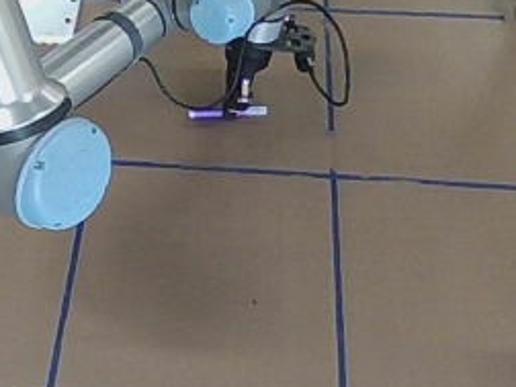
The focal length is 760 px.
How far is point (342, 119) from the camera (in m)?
1.309
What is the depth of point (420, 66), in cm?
138.8
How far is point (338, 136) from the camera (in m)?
1.292
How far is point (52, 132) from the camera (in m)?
0.735
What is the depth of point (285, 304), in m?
1.109
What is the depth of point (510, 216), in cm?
119.4
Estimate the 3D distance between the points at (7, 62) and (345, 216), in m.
0.656
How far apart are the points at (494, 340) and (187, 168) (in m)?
0.532
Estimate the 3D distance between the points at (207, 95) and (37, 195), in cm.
64.7
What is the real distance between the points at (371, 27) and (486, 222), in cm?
45.8
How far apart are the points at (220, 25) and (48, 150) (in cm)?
37.0
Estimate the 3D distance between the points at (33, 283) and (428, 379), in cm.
58.1
